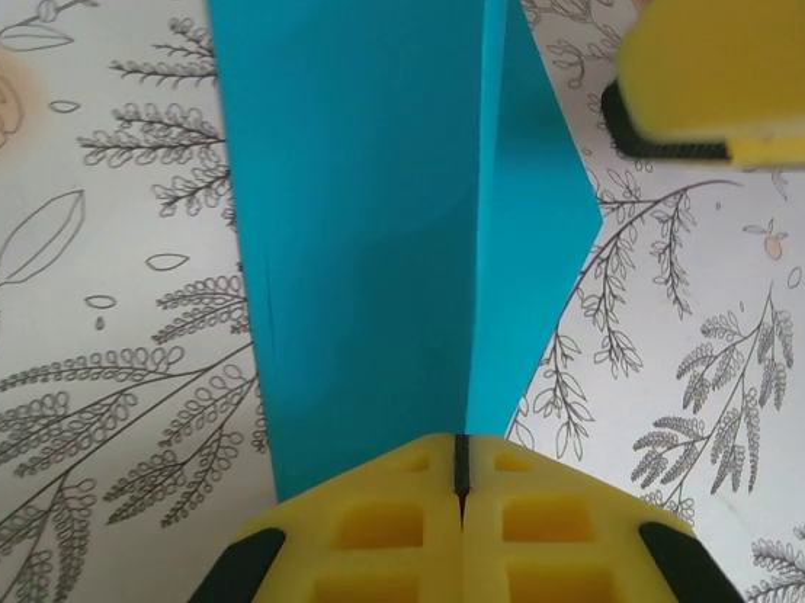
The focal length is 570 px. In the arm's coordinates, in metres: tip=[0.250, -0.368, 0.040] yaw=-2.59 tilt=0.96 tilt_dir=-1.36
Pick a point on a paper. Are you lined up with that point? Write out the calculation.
Paper: pixel (374, 167)
Where the gripper would land if lowered vertically: (410, 471)
Error right in the picture ~ -0.013 m
Error up in the picture ~ 0.065 m
Picture right, in the arm's axes = (cos(yaw), sin(yaw)) = (cos(-2.59), sin(-2.59)) = (-0.852, -0.524)
Picture up, in the arm's axes = (-sin(yaw), cos(yaw)) = (0.524, -0.852)
Move = error right * picture right + error up * picture up = -0.013 * (-0.852, -0.524) + 0.065 * (0.524, -0.852) = (0.045, -0.049) m
Target = tip + move = (0.250, -0.368) + (0.045, -0.049) = (0.295, -0.417) m
Length of the move = sqrt(0.045**2 + (-0.049)**2) = 0.067 m
Lined up (within 0.02 m)? 0.067 >= 0.02, so no
